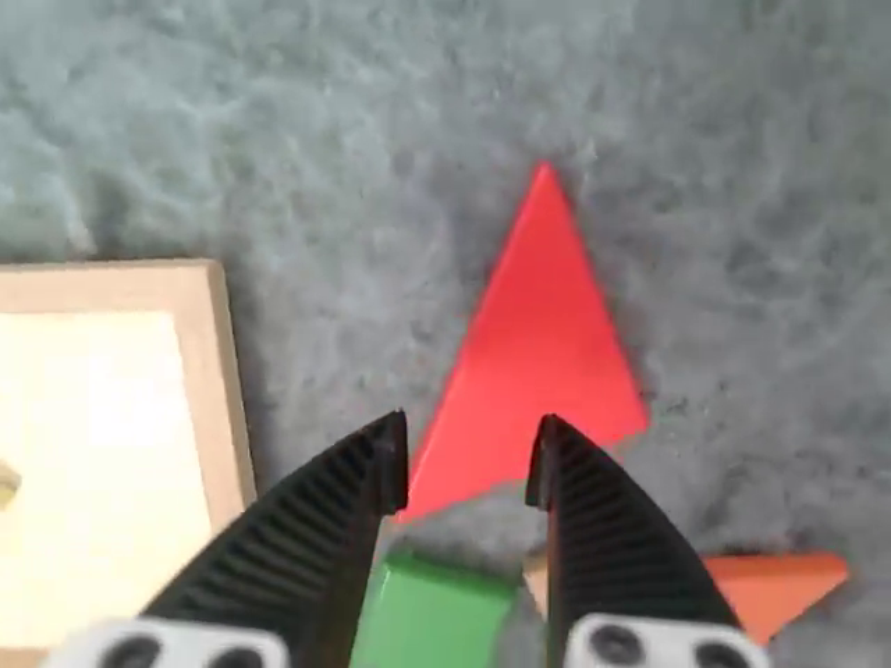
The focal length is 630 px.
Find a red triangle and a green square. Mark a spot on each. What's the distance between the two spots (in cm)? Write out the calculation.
Red triangle: at (536, 350), depth ≈ 15.2 cm
Green square: at (433, 606), depth ≈ 16.6 cm
Offset in the image plane ≈ 7.2 cm
Depth offset = 16.6 - 15.2 = 1.4 cm
Total distance = √(offset in the image plane² + depth offset²) = √(7.2² + 1.4²) = 7.3 cm
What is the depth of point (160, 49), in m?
0.14
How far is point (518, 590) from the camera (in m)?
0.17
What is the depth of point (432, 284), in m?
0.15
